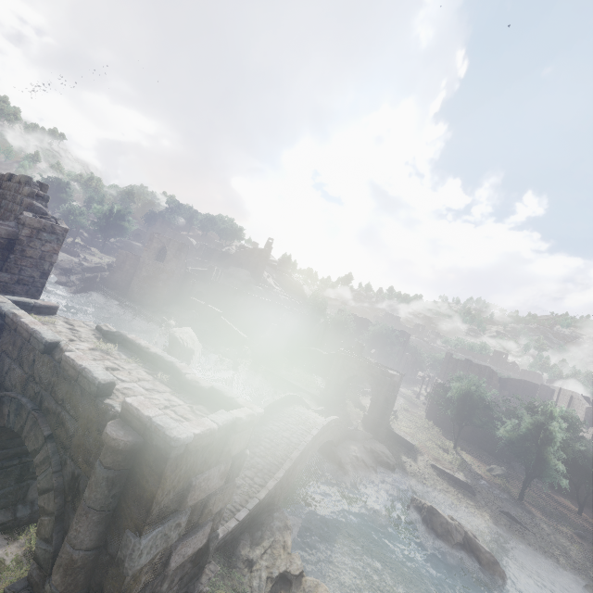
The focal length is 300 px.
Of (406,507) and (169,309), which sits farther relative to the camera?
(169,309)

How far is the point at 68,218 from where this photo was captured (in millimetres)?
70500

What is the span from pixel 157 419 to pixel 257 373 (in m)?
33.7

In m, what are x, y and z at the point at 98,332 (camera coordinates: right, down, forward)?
(-6.05, 1.09, 9.07)

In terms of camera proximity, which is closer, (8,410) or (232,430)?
(232,430)

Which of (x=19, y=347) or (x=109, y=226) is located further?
(x=109, y=226)

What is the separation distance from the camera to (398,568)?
54.3 ft

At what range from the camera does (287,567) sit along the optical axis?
11.7 metres

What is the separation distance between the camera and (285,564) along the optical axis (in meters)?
11.8

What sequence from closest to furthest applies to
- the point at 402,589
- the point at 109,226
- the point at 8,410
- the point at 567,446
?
the point at 8,410 < the point at 402,589 < the point at 567,446 < the point at 109,226

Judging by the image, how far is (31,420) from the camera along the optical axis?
19.8ft

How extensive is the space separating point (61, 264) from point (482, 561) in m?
61.9

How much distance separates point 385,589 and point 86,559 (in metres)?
16.6

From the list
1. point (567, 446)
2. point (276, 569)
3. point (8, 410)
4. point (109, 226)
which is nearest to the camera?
point (8, 410)

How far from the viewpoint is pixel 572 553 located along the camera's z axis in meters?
23.2

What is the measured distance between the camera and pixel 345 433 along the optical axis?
986 inches

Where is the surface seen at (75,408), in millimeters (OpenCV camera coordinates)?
(-4160, 2102, 5582)

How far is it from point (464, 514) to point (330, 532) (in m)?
14.1

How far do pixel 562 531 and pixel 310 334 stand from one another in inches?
1462

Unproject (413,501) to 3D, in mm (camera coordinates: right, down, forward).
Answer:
(8567, 15001, 21672)

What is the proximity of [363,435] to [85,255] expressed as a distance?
205 ft

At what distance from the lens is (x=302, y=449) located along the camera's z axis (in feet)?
54.9

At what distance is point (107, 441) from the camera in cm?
455
